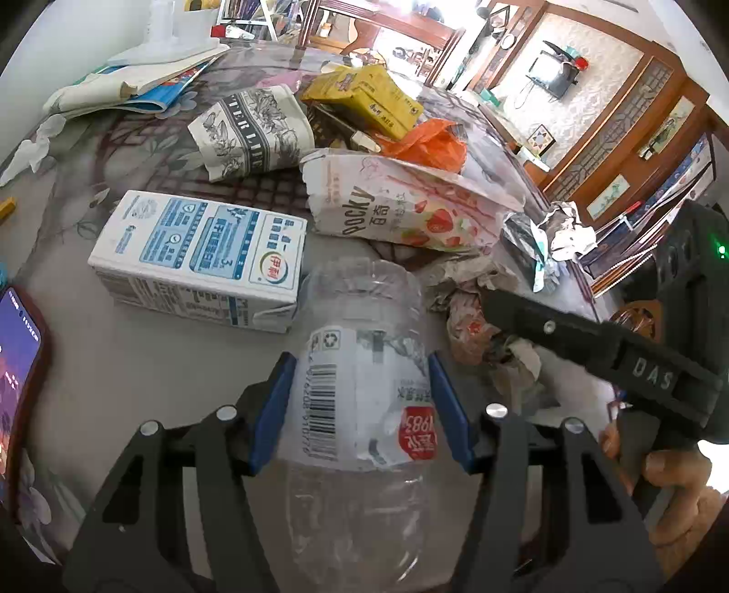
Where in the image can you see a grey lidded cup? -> no grey lidded cup in view
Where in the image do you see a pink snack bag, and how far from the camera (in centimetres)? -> (401, 205), 17.5 cm
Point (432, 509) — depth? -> 11.7 cm
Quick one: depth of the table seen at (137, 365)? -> 10.5 cm
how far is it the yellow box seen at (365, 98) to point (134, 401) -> 22.9 cm
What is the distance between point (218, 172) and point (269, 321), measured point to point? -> 12.2 cm
